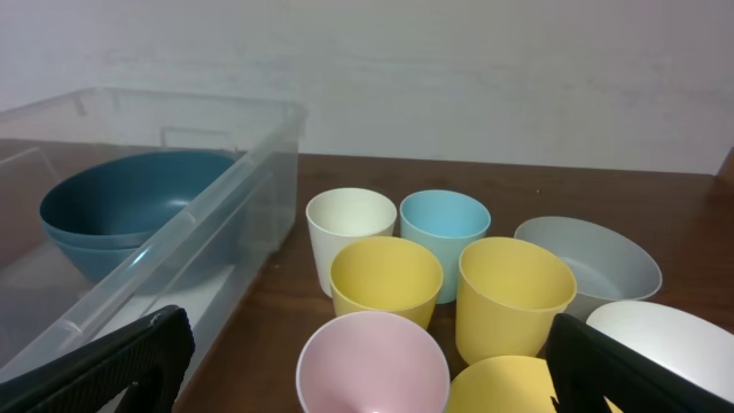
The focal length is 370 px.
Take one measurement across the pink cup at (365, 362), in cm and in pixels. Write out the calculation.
Physical size ≈ 7.4 cm
Opposite edges: (298, 362), (446, 362)
Size in the image = 446 − 298 = 148 px
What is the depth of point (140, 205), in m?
0.387
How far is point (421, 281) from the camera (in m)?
0.274
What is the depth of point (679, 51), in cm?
50.2
